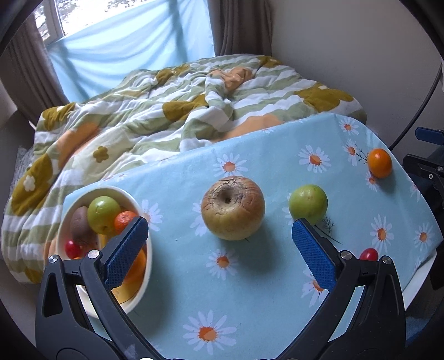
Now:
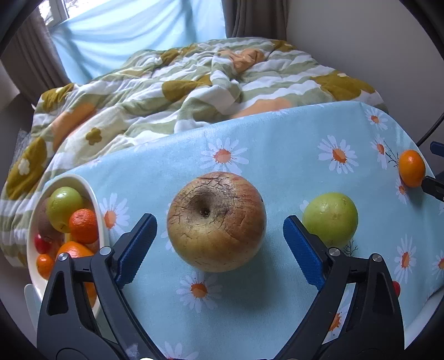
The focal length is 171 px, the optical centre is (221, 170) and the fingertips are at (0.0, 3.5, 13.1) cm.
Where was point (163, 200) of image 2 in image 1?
[189, 201]
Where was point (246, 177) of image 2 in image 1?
[249, 178]
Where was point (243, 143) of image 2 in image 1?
[243, 156]
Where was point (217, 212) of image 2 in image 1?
[236, 197]
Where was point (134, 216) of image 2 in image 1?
[166, 215]
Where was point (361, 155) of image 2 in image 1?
[333, 158]
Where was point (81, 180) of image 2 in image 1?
[117, 190]
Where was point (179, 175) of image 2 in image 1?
[199, 182]
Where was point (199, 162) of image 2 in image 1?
[213, 172]
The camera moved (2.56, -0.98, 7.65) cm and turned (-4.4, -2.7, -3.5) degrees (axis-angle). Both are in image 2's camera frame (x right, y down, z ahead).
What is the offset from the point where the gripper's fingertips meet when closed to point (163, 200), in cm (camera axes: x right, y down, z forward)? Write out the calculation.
Same point in image 1: (189, 201)
Lens distortion: small
Corrected for the turn = (189, 201) rotated by (4.4, 2.7, 3.5) degrees = (196, 186)
Disparity in x = 196 - 163 = 33 px
Pixels from centre = 196 - 221 = -25 px
Depth = (focal length * move right - pixels from centre * move ahead) / disparity = (171 * 2.56 - (-25) * 7.65) / 33 = (437.76 - (-191.25)) / 33 = 629.01 / 33 = 19.1 cm
Right of the camera: about -6.8 cm
Down from the camera: about 3.6 cm
From the fingertips = (right, down, depth) - fingertips = (-6.8, 3.6, 19.1) - (0.0, 3.5, 13.1) = (-6.8, 0.1, 6.0) cm
Is that point where the fingertips would close? no
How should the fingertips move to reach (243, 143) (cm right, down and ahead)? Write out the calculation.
Same point in image 1: (243, 156)
Lens distortion: too large to triangulate
Depth by eye: about 21.1 cm
Right of the camera = (x - centre x) * depth / focal length = (243 - 221) * 21.1 / 171 = 2.7 cm
Down from the camera = (y - centre y) * depth / focal length = (143 - 170) * 21.1 / 171 = -3.3 cm
From the fingertips = (right, down, depth) - fingertips = (2.7, -3.3, 21.1) - (0.0, 3.5, 13.1) = (2.7, -6.8, 8.0) cm
Is that point where the fingertips would close? no
